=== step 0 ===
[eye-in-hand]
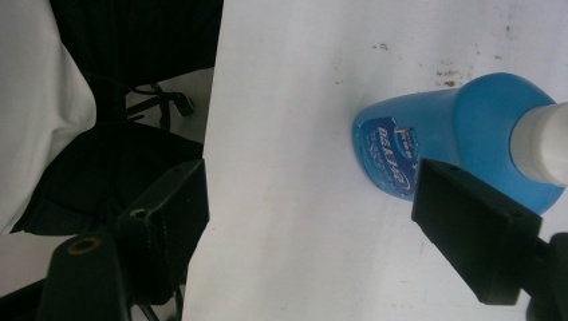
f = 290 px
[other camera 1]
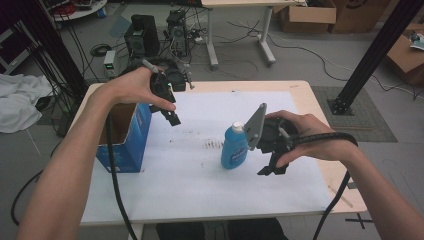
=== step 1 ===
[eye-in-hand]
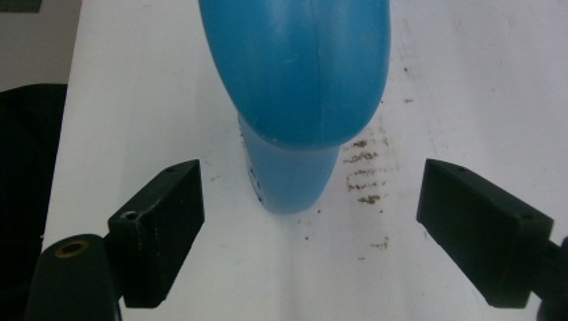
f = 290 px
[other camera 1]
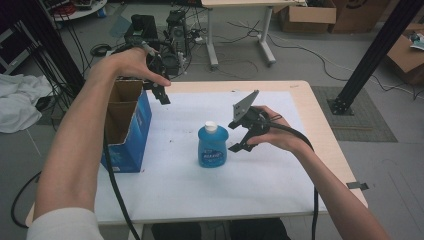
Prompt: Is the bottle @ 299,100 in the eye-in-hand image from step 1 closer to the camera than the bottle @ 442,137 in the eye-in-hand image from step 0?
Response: Yes

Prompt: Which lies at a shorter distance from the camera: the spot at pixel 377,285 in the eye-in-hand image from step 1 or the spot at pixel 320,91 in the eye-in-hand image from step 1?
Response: The spot at pixel 320,91 in the eye-in-hand image from step 1

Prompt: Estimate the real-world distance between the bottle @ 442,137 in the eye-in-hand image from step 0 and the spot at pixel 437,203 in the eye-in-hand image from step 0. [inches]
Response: 3.0 inches

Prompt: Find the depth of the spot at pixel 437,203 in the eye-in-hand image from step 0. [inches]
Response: 3.5 inches

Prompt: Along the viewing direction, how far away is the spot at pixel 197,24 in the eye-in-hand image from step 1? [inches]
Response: 10.6 inches

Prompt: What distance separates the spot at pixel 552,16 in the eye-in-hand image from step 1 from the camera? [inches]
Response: 11.2 inches

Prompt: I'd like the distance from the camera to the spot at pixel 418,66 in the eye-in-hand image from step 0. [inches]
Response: 11.7 inches

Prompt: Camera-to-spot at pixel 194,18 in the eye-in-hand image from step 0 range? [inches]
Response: 15.1 inches

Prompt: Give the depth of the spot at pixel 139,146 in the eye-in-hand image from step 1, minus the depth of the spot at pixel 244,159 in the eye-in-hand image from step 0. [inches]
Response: -2.2 inches

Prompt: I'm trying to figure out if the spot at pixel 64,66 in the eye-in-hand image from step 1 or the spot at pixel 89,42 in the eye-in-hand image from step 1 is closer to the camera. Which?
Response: The spot at pixel 89,42 in the eye-in-hand image from step 1

